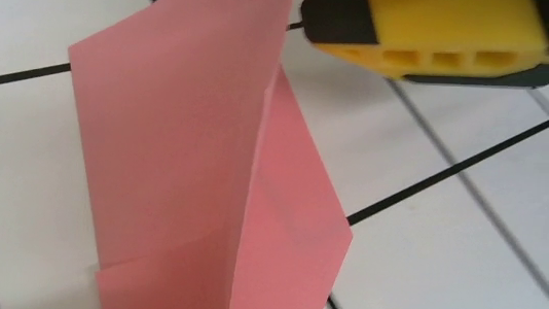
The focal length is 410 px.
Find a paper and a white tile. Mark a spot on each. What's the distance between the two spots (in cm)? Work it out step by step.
Paper: pixel (175, 89), depth: about 16.5 cm
White tile: pixel (10, 135), depth: about 13.9 cm
Gap across the image: about 5.8 cm
Depth gap = 16.5 - 13.9 = 2.6 cm
Total distance = sqrt(gap across the image^2 + depth gap^2) = sqrt(5.8^2 + 2.6^2) = 6.4 cm
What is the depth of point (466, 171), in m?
0.194
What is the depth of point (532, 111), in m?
0.232
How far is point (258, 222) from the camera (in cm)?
15.0
